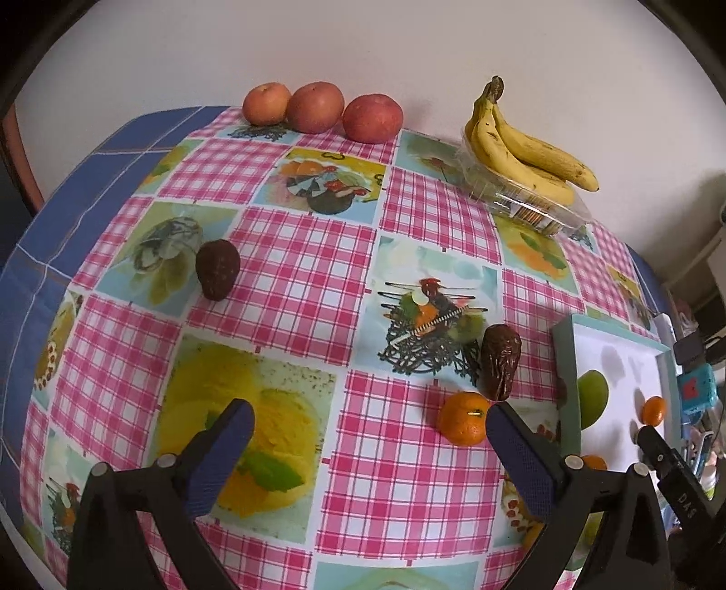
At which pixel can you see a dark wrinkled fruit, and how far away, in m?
(500, 361), 0.175 m

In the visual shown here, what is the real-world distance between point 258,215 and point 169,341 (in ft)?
0.43

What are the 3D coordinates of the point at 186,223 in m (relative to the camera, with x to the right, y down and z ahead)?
(-0.167, -0.088, 0.207)

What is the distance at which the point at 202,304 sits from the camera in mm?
179

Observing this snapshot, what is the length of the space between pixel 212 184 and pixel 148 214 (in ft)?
0.25

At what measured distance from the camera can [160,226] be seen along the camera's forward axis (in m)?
0.20

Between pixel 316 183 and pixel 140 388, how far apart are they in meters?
0.24

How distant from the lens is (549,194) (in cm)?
24.6

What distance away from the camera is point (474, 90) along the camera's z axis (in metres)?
0.28

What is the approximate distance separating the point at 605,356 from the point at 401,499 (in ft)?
0.87

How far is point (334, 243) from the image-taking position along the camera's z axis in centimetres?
22.2

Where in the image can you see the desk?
[291,291]

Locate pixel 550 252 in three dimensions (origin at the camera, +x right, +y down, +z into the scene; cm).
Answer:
(22.2, -8.1, 27.9)

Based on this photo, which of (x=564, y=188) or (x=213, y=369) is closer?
(x=213, y=369)

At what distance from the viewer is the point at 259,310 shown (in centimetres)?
18.7

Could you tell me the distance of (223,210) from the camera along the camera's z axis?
220mm

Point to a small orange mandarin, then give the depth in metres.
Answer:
(463, 418), 0.152 metres

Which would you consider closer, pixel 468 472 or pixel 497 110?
pixel 468 472

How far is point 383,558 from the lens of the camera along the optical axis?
0.13 metres

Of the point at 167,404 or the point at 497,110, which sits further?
the point at 497,110
